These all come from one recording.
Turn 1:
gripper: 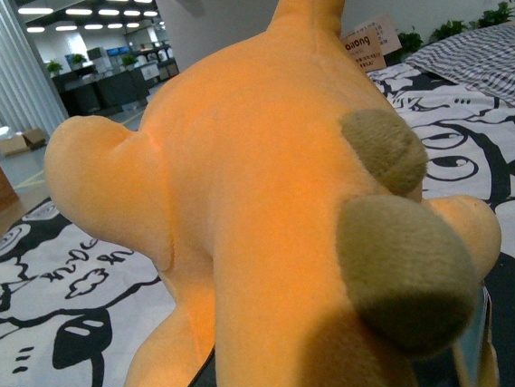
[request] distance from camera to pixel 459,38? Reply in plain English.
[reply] 135.2 cm.
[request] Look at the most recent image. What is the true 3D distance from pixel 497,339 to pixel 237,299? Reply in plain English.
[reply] About 30.6 cm apart.
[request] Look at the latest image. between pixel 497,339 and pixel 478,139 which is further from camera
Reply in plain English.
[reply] Pixel 478,139 is further away.
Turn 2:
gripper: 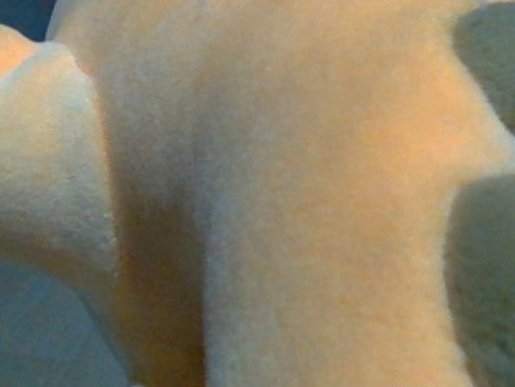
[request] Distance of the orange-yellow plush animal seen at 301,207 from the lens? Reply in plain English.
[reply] Approximately 6.4 cm.
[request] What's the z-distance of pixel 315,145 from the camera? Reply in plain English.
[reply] About 6.5 cm.
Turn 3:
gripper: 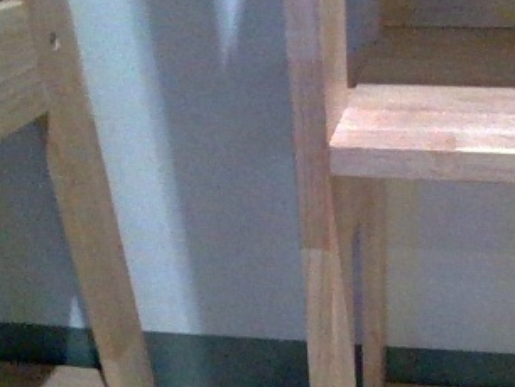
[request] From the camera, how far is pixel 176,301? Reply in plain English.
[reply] Somewhere near 78.3 cm.
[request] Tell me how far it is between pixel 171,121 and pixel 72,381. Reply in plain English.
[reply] It comes to 36.4 cm.
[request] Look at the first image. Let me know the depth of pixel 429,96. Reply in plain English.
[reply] The depth is 91.8 cm.
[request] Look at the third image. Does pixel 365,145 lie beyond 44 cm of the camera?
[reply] No.
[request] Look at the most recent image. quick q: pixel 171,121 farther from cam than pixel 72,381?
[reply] No.
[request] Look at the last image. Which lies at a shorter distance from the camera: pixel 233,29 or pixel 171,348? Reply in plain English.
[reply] That would be pixel 233,29.
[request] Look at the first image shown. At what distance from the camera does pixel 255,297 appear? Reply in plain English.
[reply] 6.3 cm, roughly.
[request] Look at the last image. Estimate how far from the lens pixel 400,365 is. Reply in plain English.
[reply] 73.4 cm.
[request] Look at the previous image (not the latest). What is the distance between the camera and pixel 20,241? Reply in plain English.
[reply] 11.3 cm from the camera.
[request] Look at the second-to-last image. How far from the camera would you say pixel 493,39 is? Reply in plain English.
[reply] About 6.6 cm from the camera.
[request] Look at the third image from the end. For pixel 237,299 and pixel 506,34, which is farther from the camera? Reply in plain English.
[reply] Pixel 506,34 is the more distant one.
